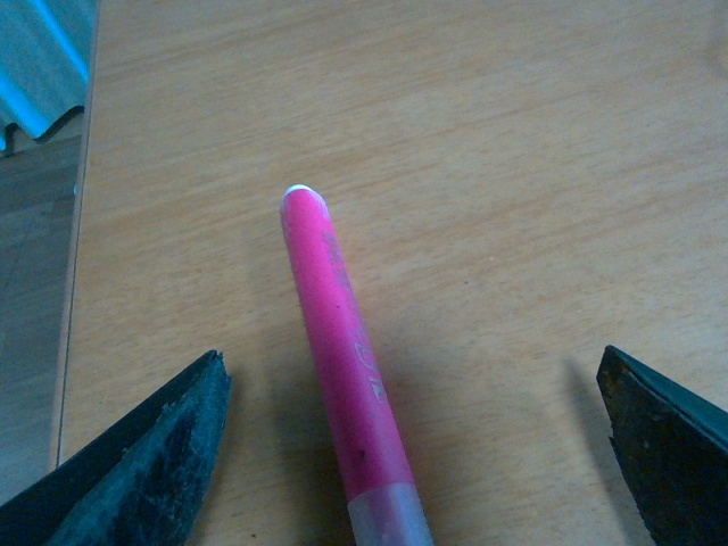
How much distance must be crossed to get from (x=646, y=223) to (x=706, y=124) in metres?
0.061

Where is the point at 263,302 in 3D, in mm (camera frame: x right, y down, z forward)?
(-32, 7, 143)

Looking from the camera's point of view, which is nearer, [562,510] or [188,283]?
[562,510]

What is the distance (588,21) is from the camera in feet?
0.722

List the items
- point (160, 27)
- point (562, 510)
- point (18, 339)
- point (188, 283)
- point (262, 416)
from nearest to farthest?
point (562, 510) < point (262, 416) < point (188, 283) < point (160, 27) < point (18, 339)

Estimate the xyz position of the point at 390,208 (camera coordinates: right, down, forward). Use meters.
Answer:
(0.009, -0.025, 0.159)

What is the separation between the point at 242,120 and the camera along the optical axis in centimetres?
20.5

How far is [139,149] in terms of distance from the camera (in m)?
0.201

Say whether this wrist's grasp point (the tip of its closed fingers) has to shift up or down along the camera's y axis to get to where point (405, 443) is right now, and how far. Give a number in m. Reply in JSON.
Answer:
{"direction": "down", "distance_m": 0.022}

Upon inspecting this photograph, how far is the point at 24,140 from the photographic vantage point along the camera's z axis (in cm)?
109.8

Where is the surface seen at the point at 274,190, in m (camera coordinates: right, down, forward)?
(-0.034, -0.034, 0.173)

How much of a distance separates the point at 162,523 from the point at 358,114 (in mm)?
168

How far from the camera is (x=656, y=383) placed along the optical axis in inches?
3.26

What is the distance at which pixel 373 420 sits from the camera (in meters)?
0.102

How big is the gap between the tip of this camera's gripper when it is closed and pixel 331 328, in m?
0.024

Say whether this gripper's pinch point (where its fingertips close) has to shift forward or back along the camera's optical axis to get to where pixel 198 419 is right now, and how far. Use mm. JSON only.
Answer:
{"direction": "back", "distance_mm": 18}

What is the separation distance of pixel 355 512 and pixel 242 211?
0.373ft

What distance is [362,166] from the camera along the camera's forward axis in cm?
17.4

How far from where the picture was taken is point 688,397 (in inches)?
3.13

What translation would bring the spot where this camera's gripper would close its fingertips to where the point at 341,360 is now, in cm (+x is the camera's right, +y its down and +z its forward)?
(-1.6, 0.1, 0.8)

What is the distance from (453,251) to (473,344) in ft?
0.108

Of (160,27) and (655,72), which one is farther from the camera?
(160,27)

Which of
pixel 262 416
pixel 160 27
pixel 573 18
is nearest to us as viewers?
pixel 262 416

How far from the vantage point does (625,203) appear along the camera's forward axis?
0.149 metres

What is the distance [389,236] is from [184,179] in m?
0.091

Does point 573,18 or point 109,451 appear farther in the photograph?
point 573,18

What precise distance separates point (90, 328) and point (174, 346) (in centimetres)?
3.2
